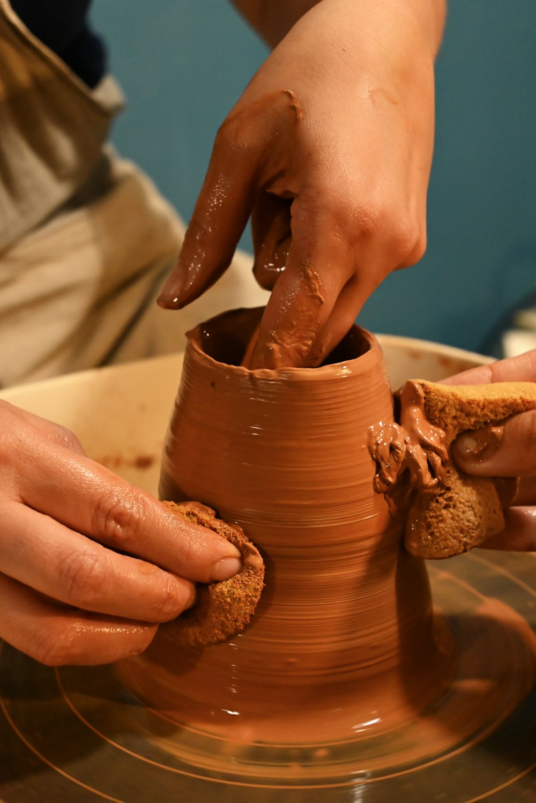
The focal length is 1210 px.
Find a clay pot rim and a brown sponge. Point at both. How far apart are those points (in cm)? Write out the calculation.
Clay pot rim: at (289, 371), depth: about 45.6 cm
Brown sponge: at (221, 595), depth: about 46.1 cm
Gap in the image plane: about 8.9 cm
Depth gap = 46.1 - 45.6 = 0.5 cm
Total distance = sqrt(gap in the image plane^2 + depth gap^2) = sqrt(8.9^2 + 0.5^2) = 8.9 cm
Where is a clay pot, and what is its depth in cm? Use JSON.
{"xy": [306, 541], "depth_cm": 46.3}
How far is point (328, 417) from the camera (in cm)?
46.0
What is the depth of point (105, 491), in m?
0.453
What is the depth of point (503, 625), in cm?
52.8
